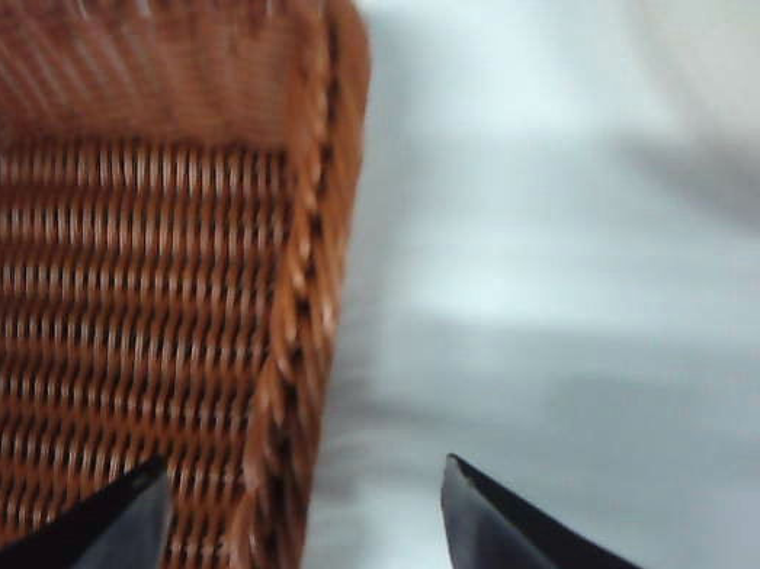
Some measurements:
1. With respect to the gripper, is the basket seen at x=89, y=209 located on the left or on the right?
Should be left.
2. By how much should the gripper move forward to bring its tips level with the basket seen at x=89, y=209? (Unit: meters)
Estimated 0.130 m.
